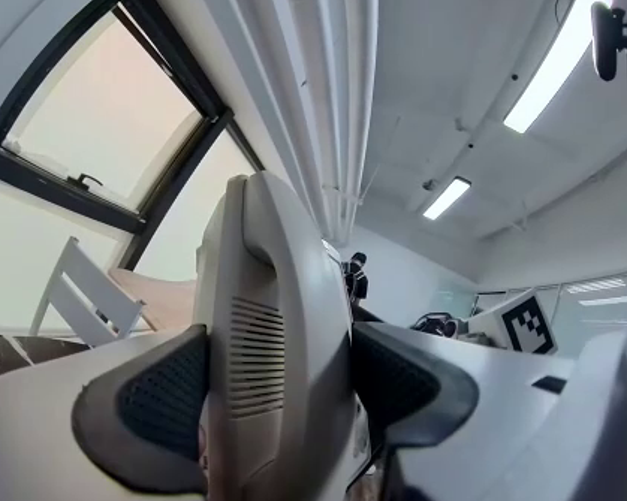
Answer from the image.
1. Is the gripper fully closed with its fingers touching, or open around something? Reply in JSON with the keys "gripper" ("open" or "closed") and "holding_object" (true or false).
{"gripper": "open", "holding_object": true}
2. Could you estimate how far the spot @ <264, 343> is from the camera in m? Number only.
0.10
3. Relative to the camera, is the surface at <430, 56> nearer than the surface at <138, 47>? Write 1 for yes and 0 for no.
0
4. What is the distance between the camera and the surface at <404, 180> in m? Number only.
3.65
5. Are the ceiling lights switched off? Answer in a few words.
No, they're on.
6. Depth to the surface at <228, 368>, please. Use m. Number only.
0.09
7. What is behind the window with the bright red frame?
The window frame is black, not red, and only a pale, blank brightness shows through the panes.
